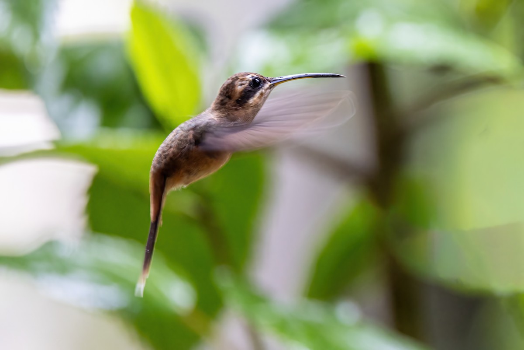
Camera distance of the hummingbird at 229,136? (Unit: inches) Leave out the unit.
8.5
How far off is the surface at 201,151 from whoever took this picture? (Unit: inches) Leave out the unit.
8.7
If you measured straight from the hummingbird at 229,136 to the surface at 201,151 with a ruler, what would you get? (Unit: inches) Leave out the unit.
0.4
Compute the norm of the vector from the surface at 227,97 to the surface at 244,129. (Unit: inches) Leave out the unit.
0.7
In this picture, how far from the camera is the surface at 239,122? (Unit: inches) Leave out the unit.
9.0
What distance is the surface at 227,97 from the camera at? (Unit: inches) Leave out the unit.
9.2
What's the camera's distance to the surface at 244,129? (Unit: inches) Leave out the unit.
8.7
